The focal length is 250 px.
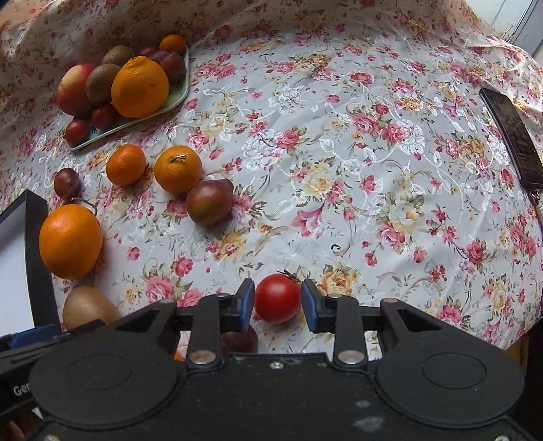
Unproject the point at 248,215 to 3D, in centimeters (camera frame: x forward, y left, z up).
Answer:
(20.4, 2.4, 0.6)

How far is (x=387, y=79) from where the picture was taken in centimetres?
25.1

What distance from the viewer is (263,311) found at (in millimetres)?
162

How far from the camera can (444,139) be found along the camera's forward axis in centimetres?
22.1

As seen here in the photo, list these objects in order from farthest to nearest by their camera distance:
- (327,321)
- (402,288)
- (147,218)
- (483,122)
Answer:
(483,122), (147,218), (402,288), (327,321)

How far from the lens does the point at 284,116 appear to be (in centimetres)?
23.4

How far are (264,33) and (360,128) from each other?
19.9 centimetres

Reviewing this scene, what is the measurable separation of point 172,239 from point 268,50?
0.260 meters

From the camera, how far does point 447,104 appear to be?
238 millimetres

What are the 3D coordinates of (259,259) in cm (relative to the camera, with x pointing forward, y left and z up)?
(19.3, 1.5, -2.8)

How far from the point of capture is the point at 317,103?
23.7 cm

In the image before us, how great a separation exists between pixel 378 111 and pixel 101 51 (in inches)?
15.20

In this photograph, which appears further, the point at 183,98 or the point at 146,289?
the point at 183,98

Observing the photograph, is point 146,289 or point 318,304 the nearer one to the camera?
point 318,304

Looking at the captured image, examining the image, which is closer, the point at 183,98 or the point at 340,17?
the point at 183,98

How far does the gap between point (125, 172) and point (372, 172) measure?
0.729 ft

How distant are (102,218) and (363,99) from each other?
0.299 meters

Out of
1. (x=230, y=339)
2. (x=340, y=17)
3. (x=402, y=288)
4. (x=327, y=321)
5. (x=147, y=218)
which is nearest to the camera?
(x=327, y=321)

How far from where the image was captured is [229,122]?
23.5 cm

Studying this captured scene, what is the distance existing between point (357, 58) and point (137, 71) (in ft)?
0.857

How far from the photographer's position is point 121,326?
6.6 centimetres

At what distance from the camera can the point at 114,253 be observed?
198 mm

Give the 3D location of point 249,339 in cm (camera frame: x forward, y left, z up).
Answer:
(15.5, 1.9, -7.8)
